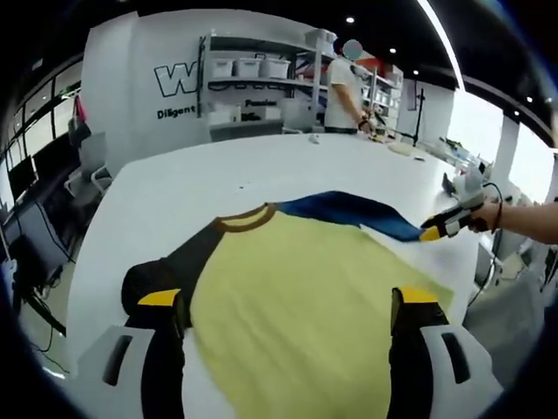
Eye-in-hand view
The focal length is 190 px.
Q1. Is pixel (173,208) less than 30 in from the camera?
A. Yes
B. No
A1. A. Yes

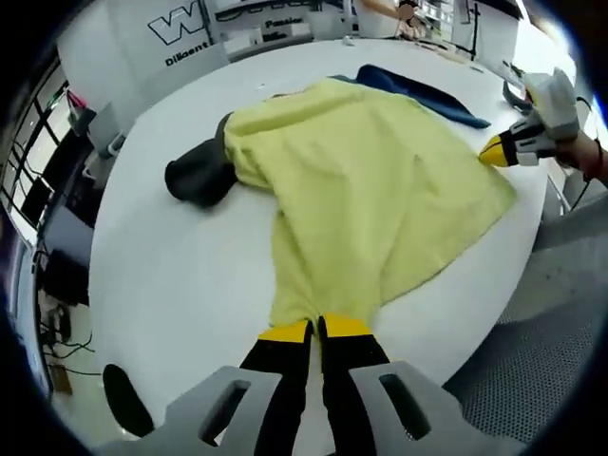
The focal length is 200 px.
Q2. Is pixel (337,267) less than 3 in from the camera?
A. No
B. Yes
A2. A. No

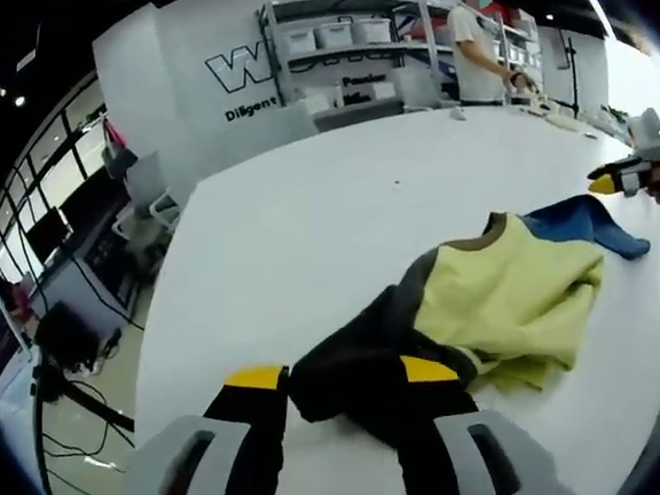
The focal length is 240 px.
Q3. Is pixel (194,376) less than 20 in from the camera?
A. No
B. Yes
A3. B. Yes

